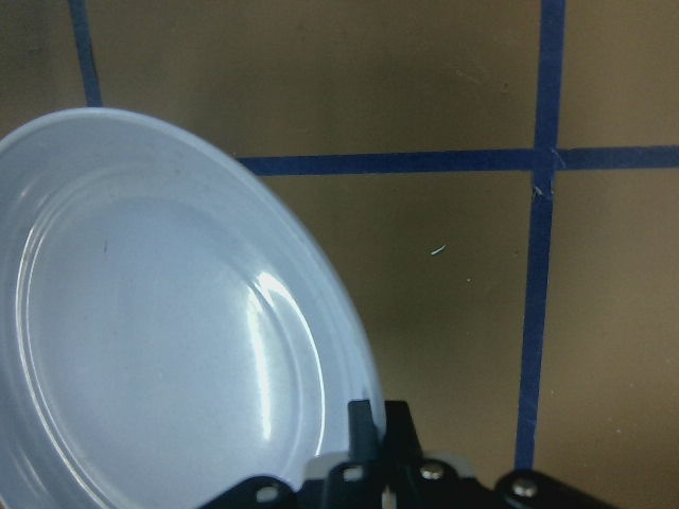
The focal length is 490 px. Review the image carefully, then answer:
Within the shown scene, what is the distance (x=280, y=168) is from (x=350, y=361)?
124 millimetres

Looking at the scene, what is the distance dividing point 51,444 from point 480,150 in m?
0.23

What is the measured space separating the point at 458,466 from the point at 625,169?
0.558 ft

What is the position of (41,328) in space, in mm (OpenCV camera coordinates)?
(-125, 31, 205)

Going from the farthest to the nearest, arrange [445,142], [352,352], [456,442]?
[456,442] → [445,142] → [352,352]

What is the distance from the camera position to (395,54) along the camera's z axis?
23.2 cm

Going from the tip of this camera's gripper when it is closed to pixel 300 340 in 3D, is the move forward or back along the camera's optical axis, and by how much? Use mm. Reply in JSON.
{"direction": "forward", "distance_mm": 26}

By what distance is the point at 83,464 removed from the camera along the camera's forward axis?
0.691 feet

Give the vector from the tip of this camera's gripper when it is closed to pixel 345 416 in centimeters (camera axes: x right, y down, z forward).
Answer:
(-1.0, 0.2, 2.3)

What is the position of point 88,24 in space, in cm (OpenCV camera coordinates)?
(-13.6, -12.4, 26.5)

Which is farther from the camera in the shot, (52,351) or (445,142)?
(445,142)

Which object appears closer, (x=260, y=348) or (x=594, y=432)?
(x=260, y=348)

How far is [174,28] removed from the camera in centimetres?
25.4

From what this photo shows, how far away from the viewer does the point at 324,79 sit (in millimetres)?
243

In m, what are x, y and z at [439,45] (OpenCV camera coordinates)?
(0.045, -0.096, 0.226)

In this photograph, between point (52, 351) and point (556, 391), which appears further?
point (556, 391)

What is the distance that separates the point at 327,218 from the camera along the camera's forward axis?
26.2 cm

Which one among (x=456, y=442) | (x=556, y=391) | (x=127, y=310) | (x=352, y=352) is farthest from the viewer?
(x=456, y=442)

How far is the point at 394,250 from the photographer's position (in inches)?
10.17

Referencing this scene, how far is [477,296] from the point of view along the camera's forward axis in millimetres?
255

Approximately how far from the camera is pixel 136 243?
18.9cm

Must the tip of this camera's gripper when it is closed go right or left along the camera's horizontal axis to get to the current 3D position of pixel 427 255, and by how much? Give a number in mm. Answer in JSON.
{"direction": "right", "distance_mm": 32}

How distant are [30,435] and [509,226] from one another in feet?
0.77

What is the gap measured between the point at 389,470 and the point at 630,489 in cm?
21.3

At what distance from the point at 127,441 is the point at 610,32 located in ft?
0.88

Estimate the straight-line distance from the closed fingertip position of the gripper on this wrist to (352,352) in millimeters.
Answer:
28

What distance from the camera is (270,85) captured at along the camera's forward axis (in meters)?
0.25
